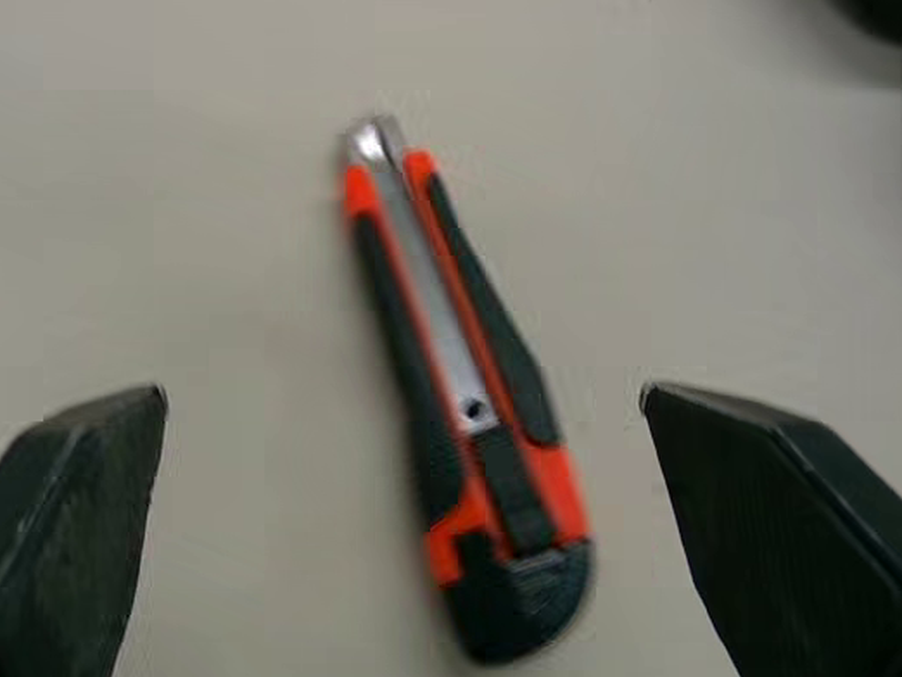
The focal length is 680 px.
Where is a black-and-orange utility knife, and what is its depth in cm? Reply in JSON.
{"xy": [507, 539], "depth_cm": 15.4}
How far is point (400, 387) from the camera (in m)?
0.18
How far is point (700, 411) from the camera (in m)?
0.08
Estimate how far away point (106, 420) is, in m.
0.08
